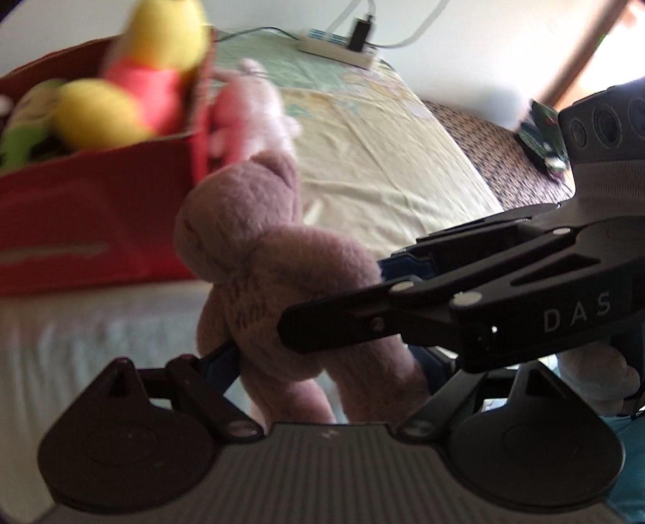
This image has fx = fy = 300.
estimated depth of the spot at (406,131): 41 centimetres
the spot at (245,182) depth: 11 centimetres
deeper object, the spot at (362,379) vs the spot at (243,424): The spot at (362,379)
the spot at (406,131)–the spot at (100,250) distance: 42 centimetres
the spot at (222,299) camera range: 12 centimetres
